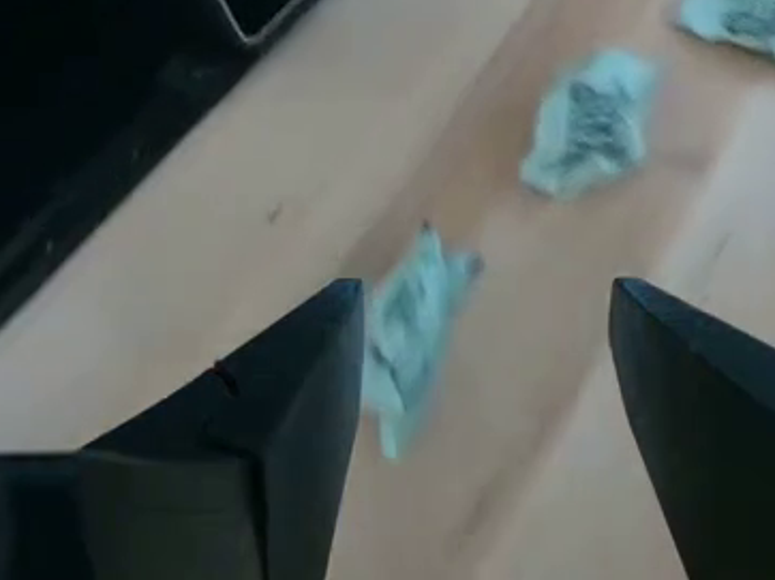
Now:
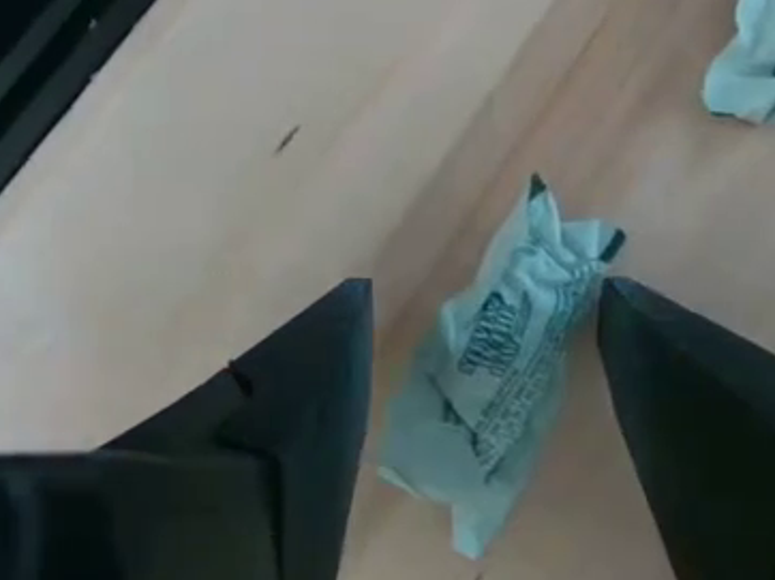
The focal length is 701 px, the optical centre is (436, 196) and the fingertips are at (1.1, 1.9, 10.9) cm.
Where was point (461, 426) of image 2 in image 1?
[385, 363]
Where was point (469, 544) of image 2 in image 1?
[391, 448]
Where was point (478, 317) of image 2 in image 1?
[395, 301]
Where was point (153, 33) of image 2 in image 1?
[182, 159]
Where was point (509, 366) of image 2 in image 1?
[415, 327]
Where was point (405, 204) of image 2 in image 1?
[350, 251]
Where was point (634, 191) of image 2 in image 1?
[487, 233]
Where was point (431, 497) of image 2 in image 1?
[368, 409]
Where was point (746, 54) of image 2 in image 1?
[543, 157]
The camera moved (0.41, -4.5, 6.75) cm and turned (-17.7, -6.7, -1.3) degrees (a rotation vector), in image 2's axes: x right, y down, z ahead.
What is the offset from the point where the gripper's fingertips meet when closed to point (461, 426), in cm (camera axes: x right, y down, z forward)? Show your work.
In image 1: (385, 363)
Lens distortion: small
With the camera's turn undone = (385, 363) rotated by (17.7, 6.7, 1.3) degrees = (467, 143)
Parallax in y = 143 - 426 = -283 px
Pixels from centre = 143 - 196 = -53 px
Depth = (focal length * move down - pixels from centre * move ahead) / parallax = (701 * (-4.5) - (-53) * 6.75) / (-283) = (-3154.5 - (-357.75)) / (-283) = -2796.75 / (-283) = 9.9 cm
Right of the camera = (x - centre x) * depth / focal length = (461 - 436) * 9.9 / 701 = 0.4 cm
Down from the camera = (y - centre y) * depth / focal length = (426 - 196) * 9.9 / 701 = 3.2 cm
Offset = (right, down, depth) - fingertips = (0.4, 3.2, 9.9) - (1.1, 1.9, 10.9) = (-0.7, 1.3, -1.0) cm
Is that point where the fingertips would close? yes
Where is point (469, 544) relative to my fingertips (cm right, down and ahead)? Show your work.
In image 1: (391, 448)
Lens distortion: small
With the camera's turn undone = (391, 448) rotated by (17.7, 6.7, 1.3) degrees = (471, 221)
Parallax in y = 221 - 544 = -323 px
Pixels from centre = 221 - 196 = 25 px
Depth = (focal length * move down - pixels from centre * move ahead) / parallax = (701 * (-4.5) - 25 * 6.75) / (-323) = (-3154.5 - 168.75) / (-323) = -3323.25 / (-323) = 10.3 cm
Right of the camera = (x - centre x) * depth / focal length = (469 - 436) * 10.3 / 701 = 0.5 cm
Down from the camera = (y - centre y) * depth / focal length = (544 - 196) * 10.3 / 701 = 5.1 cm
Offset = (right, down, depth) - fingertips = (0.5, 5.1, 10.3) - (1.1, 1.9, 10.9) = (-0.6, 3.2, -0.6) cm
Is that point where the fingertips would close? no
